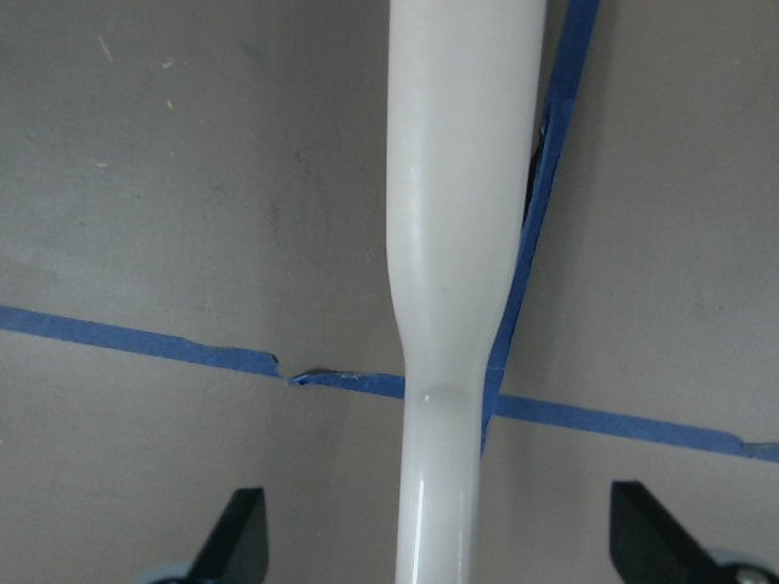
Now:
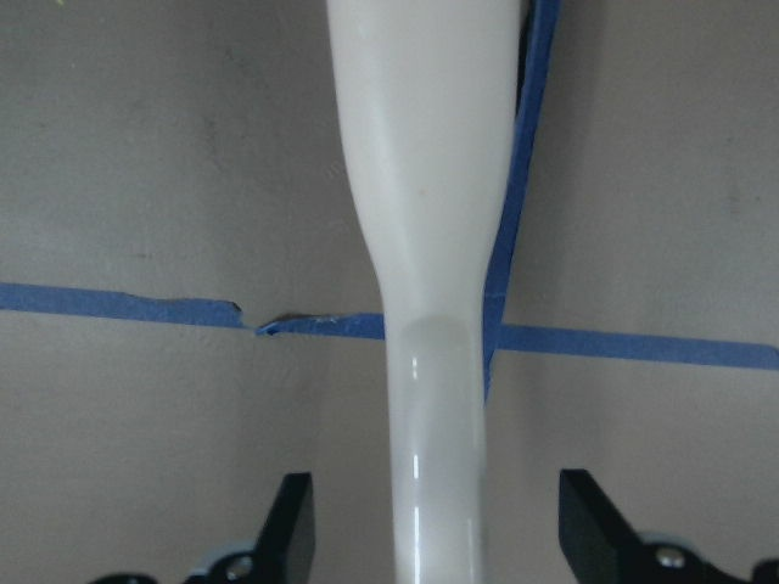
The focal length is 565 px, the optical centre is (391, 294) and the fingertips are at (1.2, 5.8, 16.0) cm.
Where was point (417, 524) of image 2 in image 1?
[416, 566]
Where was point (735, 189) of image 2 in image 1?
[702, 298]
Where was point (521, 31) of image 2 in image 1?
[531, 161]
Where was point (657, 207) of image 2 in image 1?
[636, 307]
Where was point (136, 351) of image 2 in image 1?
[184, 388]
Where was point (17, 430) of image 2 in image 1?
[68, 448]
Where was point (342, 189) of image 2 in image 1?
[376, 269]
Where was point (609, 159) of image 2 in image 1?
[596, 265]
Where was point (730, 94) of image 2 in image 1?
[698, 221]
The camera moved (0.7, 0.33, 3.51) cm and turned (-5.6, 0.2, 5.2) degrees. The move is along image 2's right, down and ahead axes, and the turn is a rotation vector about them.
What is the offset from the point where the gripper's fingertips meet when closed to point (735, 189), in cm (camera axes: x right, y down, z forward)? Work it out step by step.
Same point in image 1: (702, 298)
Lens distortion: small
Corrected for the turn = (702, 298) rotated by (5.6, -0.2, -5.2) degrees = (698, 214)
Shift in x = 698 - 735 = -37 px
Pixels from centre = 698 - 391 = 307 px
Depth = (focal length · move right - pixels from centre · move ahead) / shift = (565 · 0.7 - 307 · 3.51) / (-37) = (395.5 - 1077.57) / (-37) = -682.07 / (-37) = 18.4 cm
Right of the camera = (x - centre x) · depth / focal length = (735 - 391) · 18.4 / 565 = 11.2 cm
Down from the camera = (y - centre y) · depth / focal length = (189 - 294) · 18.4 / 565 = -3.4 cm
From the fingertips = (right, down, depth) - fingertips = (11.2, -3.4, 18.4) - (1.2, 5.8, 16.0) = (10.0, -9.2, 2.4) cm
Between the fingers? no
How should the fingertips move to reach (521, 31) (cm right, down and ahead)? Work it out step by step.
Same point in image 1: (531, 161)
Lens distortion: small
Corrected for the turn = (531, 161) rotated by (5.6, -0.2, -5.2) degrees = (517, 89)
Shift in y = 89 - 31 = 58 px
Pixels from centre = 89 - 294 = -205 px
Depth = (focal length · move down - pixels from centre · move ahead) / shift = (565 · 0.33 - (-205) · 3.51) / 58 = (186.45 - (-719.55)) / 58 = 906 / 58 = 15.6 cm
Right of the camera = (x - centre x) · depth / focal length = (521 - 391) · 15.6 / 565 = 3.6 cm
Down from the camera = (y - centre y) · depth / focal length = (31 - 294) · 15.6 / 565 = -7.3 cm
From the fingertips = (right, down, depth) - fingertips = (3.6, -7.3, 15.6) - (1.2, 5.8, 16.0) = (2.4, -13.1, -0.4) cm
Between the fingers? no
